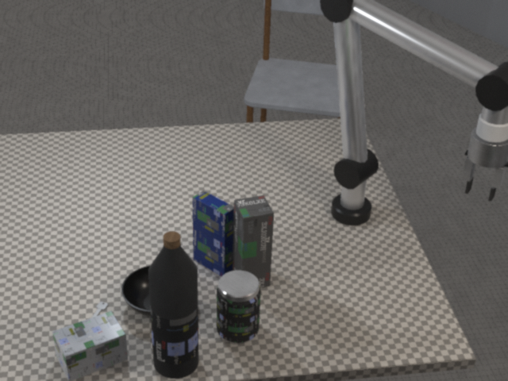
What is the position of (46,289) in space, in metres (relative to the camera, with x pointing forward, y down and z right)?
(1.768, 0.212, -0.445)

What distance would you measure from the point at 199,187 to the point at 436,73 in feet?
9.503

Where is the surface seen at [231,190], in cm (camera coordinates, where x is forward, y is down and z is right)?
(209.0, -0.1, -5.7)

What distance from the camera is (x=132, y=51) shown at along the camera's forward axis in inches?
187.77

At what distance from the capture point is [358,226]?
6.501 ft

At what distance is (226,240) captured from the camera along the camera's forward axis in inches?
69.29

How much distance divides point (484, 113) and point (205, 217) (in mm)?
611

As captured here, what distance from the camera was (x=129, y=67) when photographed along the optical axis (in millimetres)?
4605

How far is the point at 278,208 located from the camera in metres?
2.032

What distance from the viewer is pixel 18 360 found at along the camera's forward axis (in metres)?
1.600

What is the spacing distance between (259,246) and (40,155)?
77.5 cm

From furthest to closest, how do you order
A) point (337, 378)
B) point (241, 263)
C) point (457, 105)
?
point (457, 105)
point (241, 263)
point (337, 378)

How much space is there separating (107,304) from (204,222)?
0.266 meters

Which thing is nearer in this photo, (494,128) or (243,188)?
(494,128)

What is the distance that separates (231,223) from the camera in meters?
1.747

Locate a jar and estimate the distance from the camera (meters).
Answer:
(238,306), 1.592 meters

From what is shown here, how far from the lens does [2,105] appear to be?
13.858ft

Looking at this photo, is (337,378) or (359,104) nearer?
(337,378)
